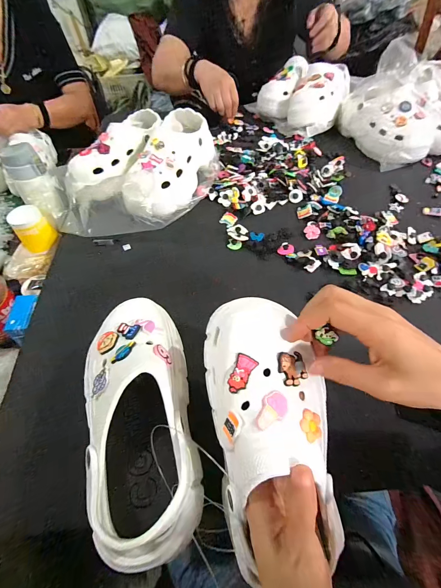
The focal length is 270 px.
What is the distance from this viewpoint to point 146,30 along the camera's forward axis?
197.8cm

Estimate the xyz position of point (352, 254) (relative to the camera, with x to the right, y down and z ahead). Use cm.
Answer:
(22.3, -6.7, 46.0)

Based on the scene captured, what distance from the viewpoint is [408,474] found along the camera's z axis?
565 millimetres

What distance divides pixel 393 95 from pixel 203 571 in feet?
3.23

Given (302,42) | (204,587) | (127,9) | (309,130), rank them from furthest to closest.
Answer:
1. (127,9)
2. (302,42)
3. (309,130)
4. (204,587)

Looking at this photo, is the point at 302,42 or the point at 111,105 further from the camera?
the point at 111,105

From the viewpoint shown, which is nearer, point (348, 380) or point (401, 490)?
point (348, 380)

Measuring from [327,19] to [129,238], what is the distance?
71.4 cm

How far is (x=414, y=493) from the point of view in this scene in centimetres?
54.5

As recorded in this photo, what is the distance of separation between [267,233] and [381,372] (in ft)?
1.16

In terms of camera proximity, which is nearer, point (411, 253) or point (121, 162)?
point (411, 253)

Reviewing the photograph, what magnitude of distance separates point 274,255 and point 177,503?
0.37 metres

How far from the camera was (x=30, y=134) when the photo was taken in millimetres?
741

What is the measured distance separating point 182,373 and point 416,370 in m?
0.23

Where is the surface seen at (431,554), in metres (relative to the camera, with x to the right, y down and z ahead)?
(0.375, 0.464, 0.483)

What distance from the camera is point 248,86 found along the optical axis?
36.26 inches

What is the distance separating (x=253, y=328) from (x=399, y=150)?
61.0 centimetres

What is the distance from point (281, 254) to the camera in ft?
1.56

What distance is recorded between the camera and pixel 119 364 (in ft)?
0.87

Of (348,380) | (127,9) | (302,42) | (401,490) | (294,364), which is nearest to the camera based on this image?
(348,380)

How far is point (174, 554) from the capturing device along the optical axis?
21.4 cm

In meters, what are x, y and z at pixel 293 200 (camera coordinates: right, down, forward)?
(0.151, -0.193, 0.560)

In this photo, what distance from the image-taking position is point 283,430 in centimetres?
20.5
